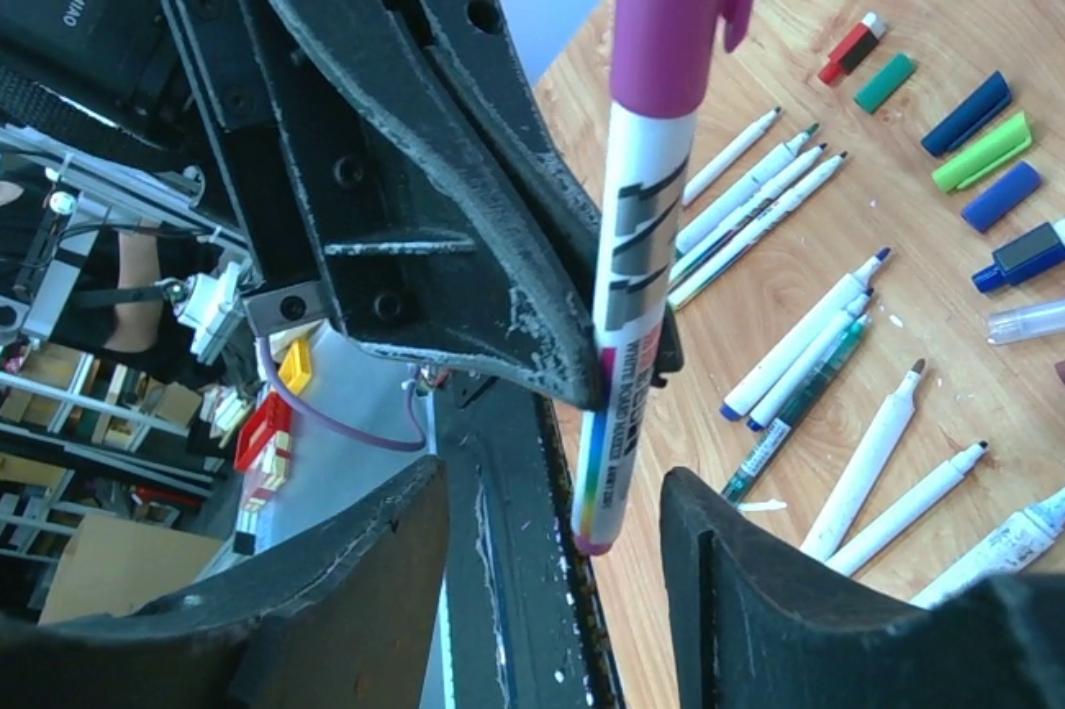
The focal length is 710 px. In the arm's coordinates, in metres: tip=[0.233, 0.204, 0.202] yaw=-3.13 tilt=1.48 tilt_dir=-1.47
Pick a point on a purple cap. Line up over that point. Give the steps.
Purple cap: at (652, 53)
Going straight down, the gripper lands at: (923, 628)
Gap right in the image ≈ 0.074 m, after correcting for the viewing angle (in raw pixels, the point is left of the landing spot)
Gap up in the image ≈ 0.007 m
Image right, in the arm's axes = (cos(yaw), sin(yaw)) = (cos(-3.13), sin(-3.13)) = (-1.000, -0.012)
Image up, in the arm's axes = (-sin(yaw), cos(yaw)) = (0.012, -1.000)
Move = gap right × image right + gap up × image up = 0.074 × (-1.000, -0.012) + 0.007 × (0.012, -1.000) = (-0.074, -0.008) m
Target = tip + move = (0.233, 0.204) + (-0.074, -0.008) = (0.159, 0.196) m
Distance to move = √((-0.074)² + (-0.008)²) = 0.074 m
Lined up before moving (within 0.02 m)? 0.074 ≥ 0.02, so no
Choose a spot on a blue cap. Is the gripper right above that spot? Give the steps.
Blue cap: at (1015, 187)
Going straight down, the gripper lands at: (923, 628)
Gap right in the image ≈ 0.086 m
Gap up in the image ≈ 0.161 m
Image right, in the arm's axes = (cos(yaw), sin(yaw)) = (cos(-3.13), sin(-3.13)) = (-1.000, -0.012)
Image up, in the arm's axes = (-sin(yaw), cos(yaw)) = (0.012, -1.000)
Move = gap right × image right + gap up × image up = 0.086 × (-1.000, -0.012) + 0.161 × (0.012, -1.000) = (-0.084, -0.162) m
Target = tip + move = (0.233, 0.204) + (-0.084, -0.162) = (0.149, 0.042) m
Distance to move = √((-0.084)² + (-0.162)²) = 0.182 m
Lined up (within 0.02 m)? 0.182 ≥ 0.02, so no
